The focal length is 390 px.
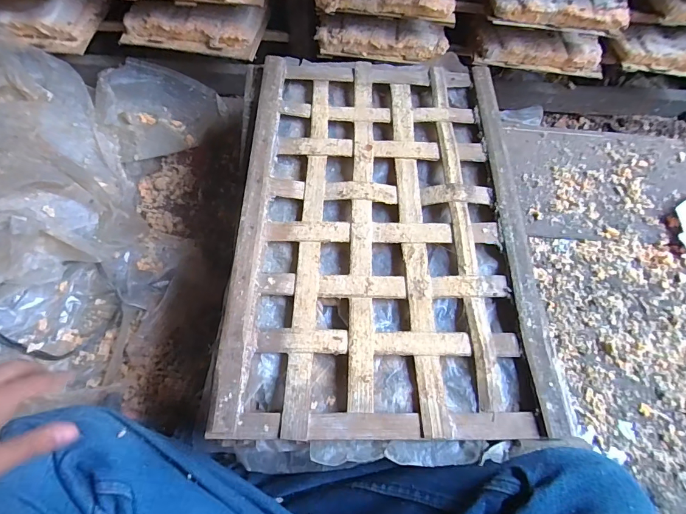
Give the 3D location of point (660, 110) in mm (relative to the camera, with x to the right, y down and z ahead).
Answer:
(682, -315, 826)

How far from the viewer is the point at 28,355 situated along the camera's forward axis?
50.5 centimetres

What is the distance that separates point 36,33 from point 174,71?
0.21 metres

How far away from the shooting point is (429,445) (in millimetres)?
365

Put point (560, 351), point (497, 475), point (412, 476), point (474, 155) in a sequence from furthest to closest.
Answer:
point (560, 351) → point (474, 155) → point (412, 476) → point (497, 475)

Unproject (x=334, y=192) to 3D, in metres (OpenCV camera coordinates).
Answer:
(-0.011, -0.082, 0.485)

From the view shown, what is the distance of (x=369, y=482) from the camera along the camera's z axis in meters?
0.39

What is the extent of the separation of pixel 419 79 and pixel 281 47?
0.29 meters

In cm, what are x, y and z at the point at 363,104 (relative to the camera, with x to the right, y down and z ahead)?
(3.0, -22.0, 55.3)

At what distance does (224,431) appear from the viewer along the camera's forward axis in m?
0.34

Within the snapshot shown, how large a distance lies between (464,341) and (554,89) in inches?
25.97

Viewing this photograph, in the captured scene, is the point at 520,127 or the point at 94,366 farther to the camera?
the point at 520,127

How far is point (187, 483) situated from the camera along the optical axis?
0.36 metres

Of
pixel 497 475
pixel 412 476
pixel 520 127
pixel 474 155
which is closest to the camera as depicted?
pixel 497 475

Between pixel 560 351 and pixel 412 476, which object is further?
pixel 560 351

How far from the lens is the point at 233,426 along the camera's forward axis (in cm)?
34.8

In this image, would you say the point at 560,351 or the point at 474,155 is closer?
the point at 474,155

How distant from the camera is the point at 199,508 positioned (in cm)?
35.4

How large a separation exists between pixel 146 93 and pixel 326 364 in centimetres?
63.2

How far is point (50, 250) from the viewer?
1.770ft

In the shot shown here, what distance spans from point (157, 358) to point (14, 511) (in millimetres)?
267

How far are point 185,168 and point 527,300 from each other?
24.18 inches

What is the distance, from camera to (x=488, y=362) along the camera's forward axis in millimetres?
390
